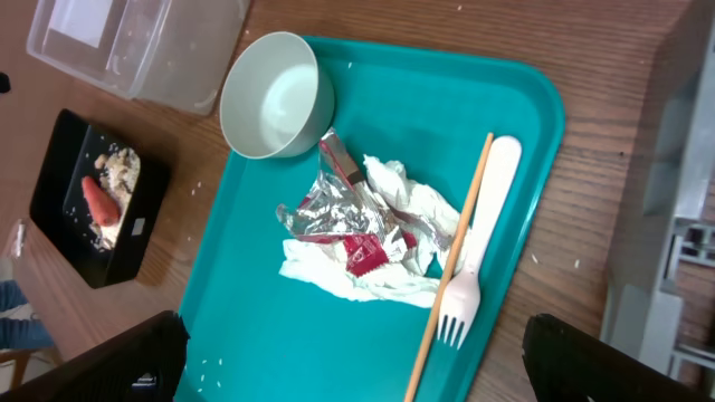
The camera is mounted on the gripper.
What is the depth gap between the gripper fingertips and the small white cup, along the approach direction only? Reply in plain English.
Something like 13 inches.
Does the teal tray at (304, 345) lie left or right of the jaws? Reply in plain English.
Left for the teal tray.
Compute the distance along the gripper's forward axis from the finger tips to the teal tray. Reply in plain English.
Looks like 7 inches.
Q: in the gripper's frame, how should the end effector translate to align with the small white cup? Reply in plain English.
3 inches left and 1 inch up to line up with the small white cup.
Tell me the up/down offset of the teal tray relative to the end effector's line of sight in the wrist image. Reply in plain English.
I'd say 7 inches down.
